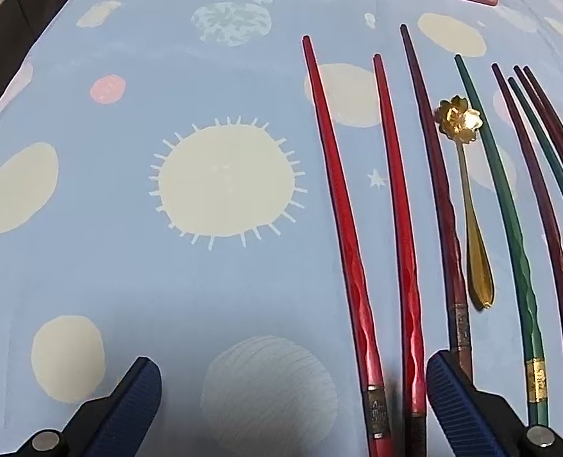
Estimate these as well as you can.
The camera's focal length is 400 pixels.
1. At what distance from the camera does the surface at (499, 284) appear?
159 mm
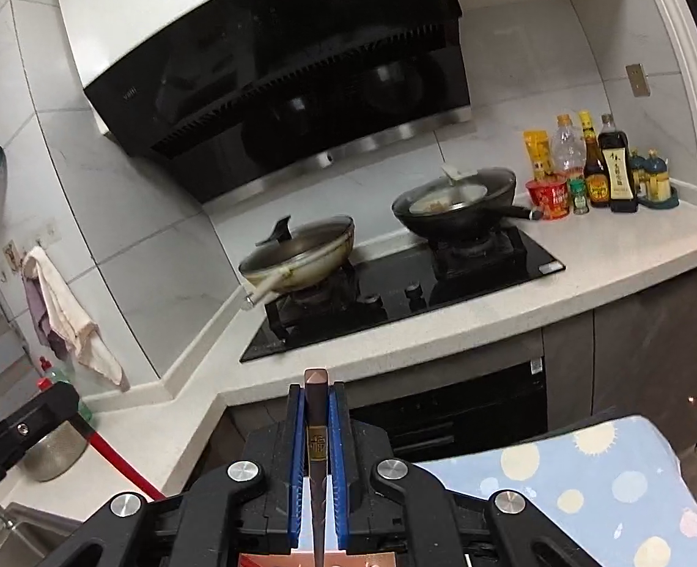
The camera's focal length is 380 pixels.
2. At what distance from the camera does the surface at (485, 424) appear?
750 mm
